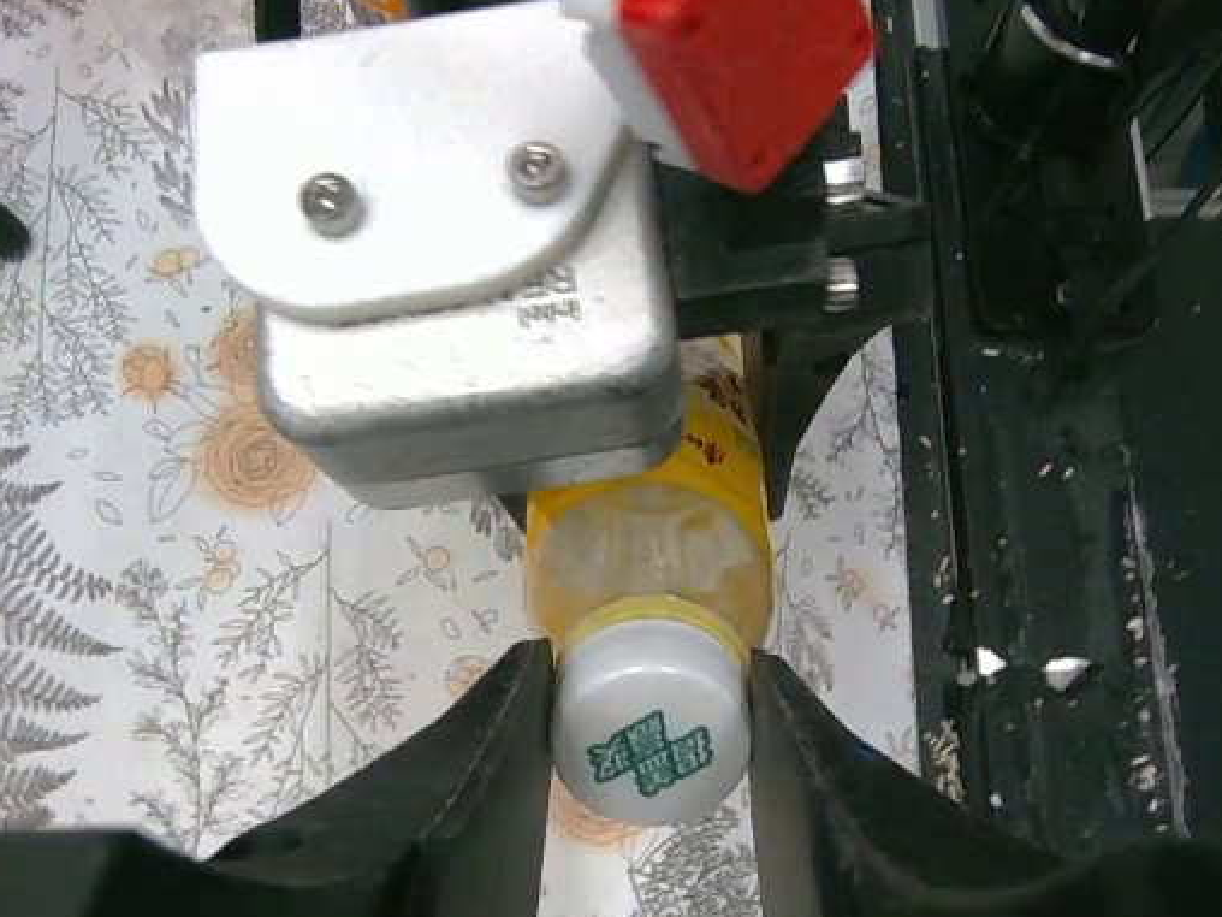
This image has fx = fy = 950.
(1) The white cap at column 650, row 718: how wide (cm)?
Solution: about 2.8 cm
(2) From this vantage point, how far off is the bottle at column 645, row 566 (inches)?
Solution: about 6.4 in
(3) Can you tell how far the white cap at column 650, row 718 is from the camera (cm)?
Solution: about 13.7 cm
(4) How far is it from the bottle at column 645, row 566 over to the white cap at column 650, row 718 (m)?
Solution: about 0.034 m
